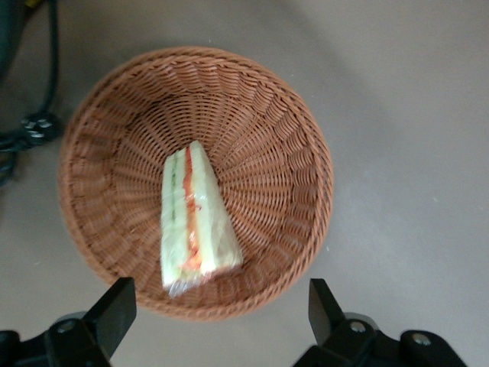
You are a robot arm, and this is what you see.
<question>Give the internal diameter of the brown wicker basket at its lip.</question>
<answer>10.8 in</answer>
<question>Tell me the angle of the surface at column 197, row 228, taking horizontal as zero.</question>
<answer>45 degrees</answer>
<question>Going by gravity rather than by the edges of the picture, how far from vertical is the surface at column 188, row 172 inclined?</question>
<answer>40 degrees</answer>
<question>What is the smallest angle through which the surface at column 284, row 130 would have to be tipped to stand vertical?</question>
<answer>29 degrees</answer>
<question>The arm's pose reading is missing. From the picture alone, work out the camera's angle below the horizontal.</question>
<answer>81 degrees</answer>
